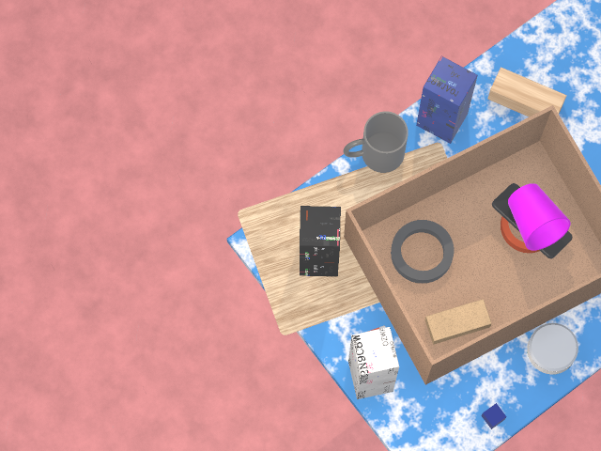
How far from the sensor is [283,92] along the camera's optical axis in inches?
166.60

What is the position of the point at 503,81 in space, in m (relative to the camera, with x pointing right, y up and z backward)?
(0.362, 0.257, -3.314)

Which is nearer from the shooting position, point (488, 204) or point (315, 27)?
point (488, 204)

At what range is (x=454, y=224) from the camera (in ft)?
10.79

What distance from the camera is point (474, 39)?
4.27 m

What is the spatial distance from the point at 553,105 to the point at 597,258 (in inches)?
11.11

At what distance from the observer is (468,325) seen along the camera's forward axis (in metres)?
3.21

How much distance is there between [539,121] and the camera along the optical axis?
3206 mm

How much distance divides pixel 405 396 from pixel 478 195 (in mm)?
384

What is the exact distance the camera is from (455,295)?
325.5 centimetres

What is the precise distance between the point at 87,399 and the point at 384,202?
1129 mm

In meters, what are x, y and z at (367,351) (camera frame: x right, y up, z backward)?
(0.109, -0.204, -3.010)

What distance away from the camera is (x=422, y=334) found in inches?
127.38

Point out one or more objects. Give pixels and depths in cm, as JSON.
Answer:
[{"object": "block", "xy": [523, 94], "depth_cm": 330.7}]

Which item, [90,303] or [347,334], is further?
[90,303]

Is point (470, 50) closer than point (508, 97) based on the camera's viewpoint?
No

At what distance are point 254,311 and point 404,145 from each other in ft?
3.19

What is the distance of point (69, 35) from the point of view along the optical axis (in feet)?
14.01
